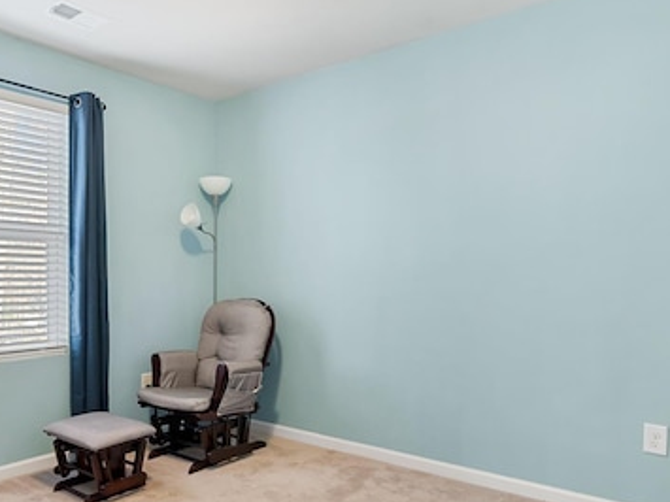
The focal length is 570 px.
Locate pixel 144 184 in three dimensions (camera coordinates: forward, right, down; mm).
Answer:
(3701, -1276, -446)

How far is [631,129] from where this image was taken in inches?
108

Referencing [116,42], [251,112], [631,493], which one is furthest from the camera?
[251,112]

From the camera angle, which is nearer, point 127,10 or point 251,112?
point 127,10

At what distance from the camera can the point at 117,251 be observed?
11.5 ft

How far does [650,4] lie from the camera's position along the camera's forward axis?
2748 mm

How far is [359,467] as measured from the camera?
3.27 m

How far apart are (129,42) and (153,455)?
2412mm

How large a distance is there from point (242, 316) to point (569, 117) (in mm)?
2133

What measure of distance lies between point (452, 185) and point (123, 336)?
2.19 meters

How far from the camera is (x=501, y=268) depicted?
10.1ft

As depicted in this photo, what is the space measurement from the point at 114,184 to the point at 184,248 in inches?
27.8

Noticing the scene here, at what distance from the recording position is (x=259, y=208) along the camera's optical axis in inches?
158

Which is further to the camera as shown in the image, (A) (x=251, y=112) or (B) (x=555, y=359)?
(A) (x=251, y=112)

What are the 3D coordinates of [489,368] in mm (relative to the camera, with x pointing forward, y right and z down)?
(3076, 782, 615)

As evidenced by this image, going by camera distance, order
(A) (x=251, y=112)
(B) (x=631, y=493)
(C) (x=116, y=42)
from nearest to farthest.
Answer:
(B) (x=631, y=493), (C) (x=116, y=42), (A) (x=251, y=112)

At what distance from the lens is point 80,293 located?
10.3 feet

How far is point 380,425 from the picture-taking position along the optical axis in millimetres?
3422

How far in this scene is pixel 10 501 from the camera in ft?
8.31

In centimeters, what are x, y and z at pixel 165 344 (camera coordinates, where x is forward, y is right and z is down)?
(382, -118, 65)

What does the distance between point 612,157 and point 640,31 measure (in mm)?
550

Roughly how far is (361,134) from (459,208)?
0.79 m

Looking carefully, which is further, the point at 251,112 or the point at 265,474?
the point at 251,112
